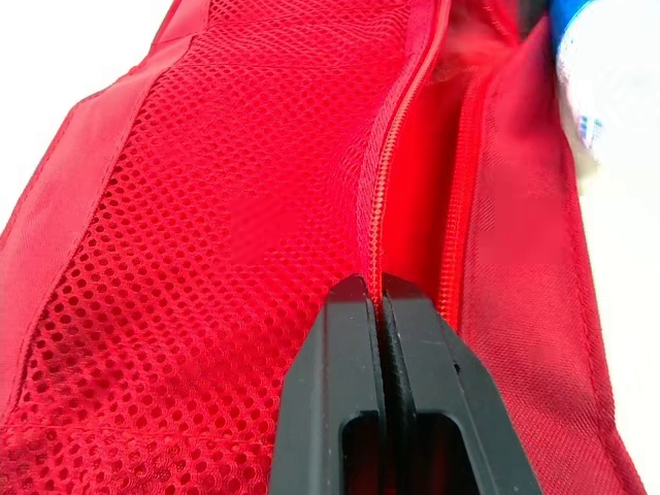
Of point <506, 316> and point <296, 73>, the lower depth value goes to point <506, 316>.
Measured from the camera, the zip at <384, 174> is 99 mm away.
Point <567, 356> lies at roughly 99 mm from the camera.
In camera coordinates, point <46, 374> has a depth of 100 mm.
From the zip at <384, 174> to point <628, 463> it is 87 mm.
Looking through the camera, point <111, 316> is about 109 mm away.
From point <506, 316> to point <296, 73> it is 109 mm.
